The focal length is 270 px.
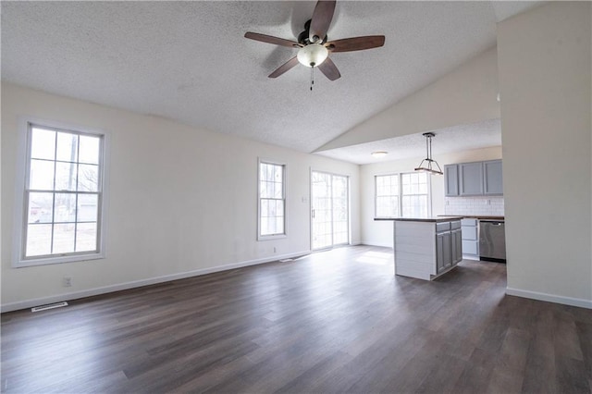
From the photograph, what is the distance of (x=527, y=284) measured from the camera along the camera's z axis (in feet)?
11.4

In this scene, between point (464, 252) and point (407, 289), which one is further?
point (464, 252)

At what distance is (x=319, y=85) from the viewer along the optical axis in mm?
4402

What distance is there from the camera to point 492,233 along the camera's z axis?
5.75m

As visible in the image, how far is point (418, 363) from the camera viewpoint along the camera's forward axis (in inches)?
80.7

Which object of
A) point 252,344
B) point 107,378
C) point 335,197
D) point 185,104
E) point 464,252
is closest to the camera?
point 107,378

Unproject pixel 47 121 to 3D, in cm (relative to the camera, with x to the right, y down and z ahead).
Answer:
(-317, -96, 345)

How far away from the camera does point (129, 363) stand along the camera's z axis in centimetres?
208

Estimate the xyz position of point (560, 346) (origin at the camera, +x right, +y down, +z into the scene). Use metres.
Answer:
(2.24, 1.27, 2.29)

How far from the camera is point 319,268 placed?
17.2ft

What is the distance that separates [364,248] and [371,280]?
11.6 ft

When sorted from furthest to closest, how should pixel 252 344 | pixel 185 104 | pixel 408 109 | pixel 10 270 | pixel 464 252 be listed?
pixel 464 252, pixel 408 109, pixel 185 104, pixel 10 270, pixel 252 344

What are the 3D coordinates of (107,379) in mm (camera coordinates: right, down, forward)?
(-1318, 1279, 1892)

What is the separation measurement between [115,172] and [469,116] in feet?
18.4

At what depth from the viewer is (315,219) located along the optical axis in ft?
24.3

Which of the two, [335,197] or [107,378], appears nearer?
[107,378]

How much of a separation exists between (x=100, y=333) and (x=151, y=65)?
3.04m

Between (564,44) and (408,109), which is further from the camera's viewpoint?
(408,109)

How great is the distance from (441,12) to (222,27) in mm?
2753

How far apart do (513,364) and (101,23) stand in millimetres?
4750

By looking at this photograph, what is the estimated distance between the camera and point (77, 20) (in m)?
2.67

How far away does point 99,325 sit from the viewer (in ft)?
9.13

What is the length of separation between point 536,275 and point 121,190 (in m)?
5.77
